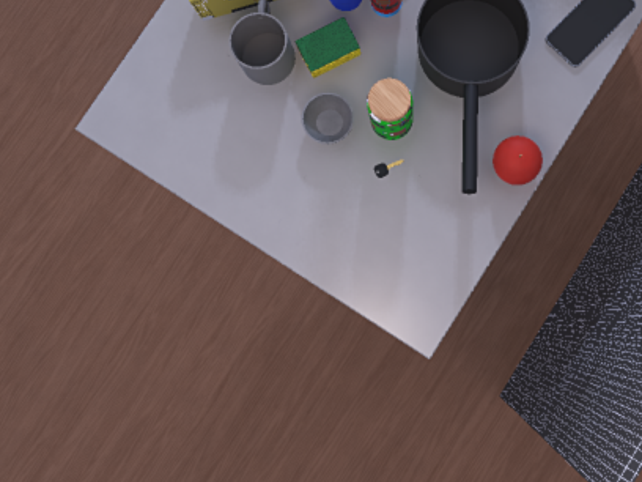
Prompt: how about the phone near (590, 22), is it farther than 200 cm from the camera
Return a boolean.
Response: false

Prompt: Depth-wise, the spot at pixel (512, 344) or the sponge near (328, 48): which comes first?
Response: the sponge near (328, 48)

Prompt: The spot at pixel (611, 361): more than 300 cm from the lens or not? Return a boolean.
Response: false

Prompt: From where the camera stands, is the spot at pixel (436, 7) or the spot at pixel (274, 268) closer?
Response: the spot at pixel (436, 7)

